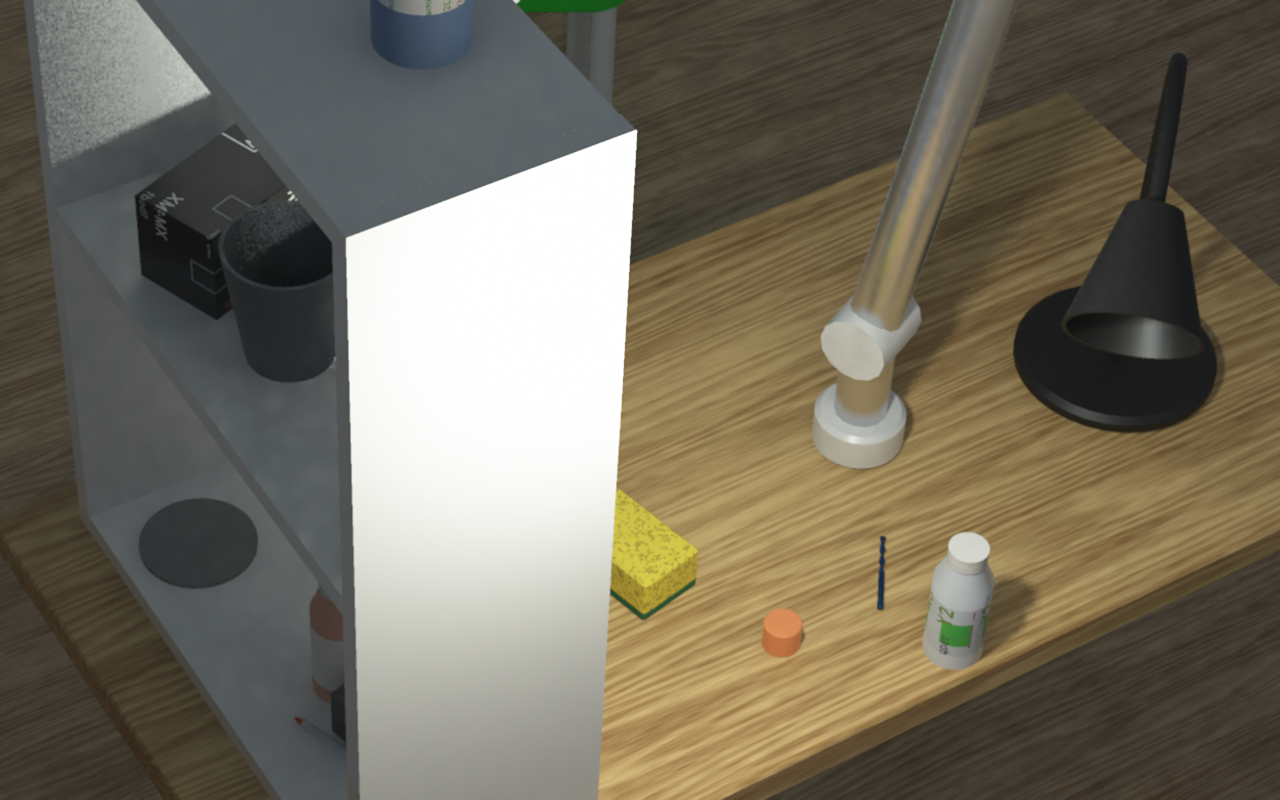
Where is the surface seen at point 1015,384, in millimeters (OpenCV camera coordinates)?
(304, -13, 2673)

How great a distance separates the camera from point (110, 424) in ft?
8.03

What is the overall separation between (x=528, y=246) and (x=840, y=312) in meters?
0.66

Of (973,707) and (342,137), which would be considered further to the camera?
(973,707)

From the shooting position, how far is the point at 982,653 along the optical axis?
2467mm

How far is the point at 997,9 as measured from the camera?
2253mm

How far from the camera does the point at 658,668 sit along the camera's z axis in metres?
2.44

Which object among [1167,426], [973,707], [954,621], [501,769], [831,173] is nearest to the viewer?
[501,769]

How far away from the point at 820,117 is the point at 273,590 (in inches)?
73.54

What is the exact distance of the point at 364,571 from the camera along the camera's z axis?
6.576 ft

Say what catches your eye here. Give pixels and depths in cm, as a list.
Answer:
- coaster [198, 543]: 248.1 cm

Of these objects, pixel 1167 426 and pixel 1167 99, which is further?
pixel 1167 426

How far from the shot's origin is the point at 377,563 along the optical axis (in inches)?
78.99

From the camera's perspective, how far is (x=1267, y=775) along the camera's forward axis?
3456 mm

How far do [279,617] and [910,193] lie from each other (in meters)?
0.56

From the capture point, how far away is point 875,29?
14.164 ft

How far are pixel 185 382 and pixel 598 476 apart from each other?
0.963ft

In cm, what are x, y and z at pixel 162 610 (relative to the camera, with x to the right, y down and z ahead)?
(-35.3, 15.6, 243.8)
